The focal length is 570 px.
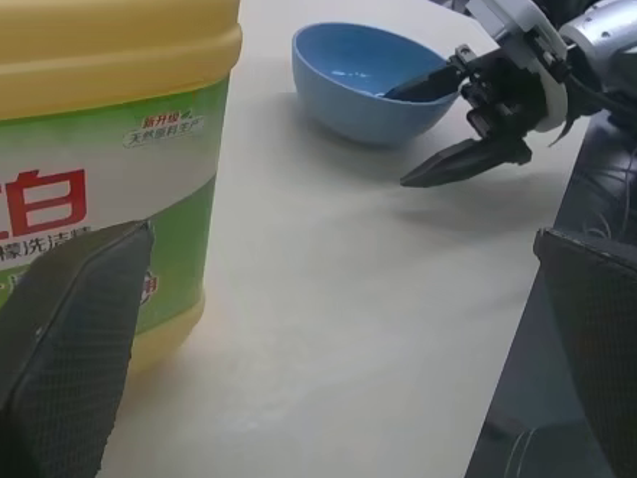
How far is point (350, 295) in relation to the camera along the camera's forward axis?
32.6 cm

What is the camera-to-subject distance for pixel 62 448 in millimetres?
65

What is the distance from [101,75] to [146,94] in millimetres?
14

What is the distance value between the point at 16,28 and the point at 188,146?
0.190 feet

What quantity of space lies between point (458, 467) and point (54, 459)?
23.7 centimetres

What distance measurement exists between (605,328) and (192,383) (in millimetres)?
214

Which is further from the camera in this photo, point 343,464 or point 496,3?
point 496,3

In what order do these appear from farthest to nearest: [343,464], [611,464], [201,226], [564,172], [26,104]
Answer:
[564,172] > [343,464] > [201,226] > [26,104] > [611,464]

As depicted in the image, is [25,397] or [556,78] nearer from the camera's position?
[25,397]

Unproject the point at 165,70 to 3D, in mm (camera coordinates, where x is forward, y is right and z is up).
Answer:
(147, -40, 44)

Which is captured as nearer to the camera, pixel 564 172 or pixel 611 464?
pixel 611 464

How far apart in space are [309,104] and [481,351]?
216 millimetres

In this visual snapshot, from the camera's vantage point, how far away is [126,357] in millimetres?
89

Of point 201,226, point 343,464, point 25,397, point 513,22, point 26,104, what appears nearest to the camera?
point 25,397

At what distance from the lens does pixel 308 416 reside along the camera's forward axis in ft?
0.872

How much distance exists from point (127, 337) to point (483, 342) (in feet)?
0.877

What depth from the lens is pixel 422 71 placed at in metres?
0.469

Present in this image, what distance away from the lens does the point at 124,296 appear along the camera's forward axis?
8.6 cm

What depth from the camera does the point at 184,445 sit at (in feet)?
0.796

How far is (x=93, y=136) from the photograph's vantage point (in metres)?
0.145

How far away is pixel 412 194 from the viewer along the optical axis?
41.3 cm

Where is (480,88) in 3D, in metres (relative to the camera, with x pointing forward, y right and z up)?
(0.384, 0.110, 0.102)

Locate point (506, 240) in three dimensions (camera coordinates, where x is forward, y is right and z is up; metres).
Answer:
(0.397, 0.130, -0.001)
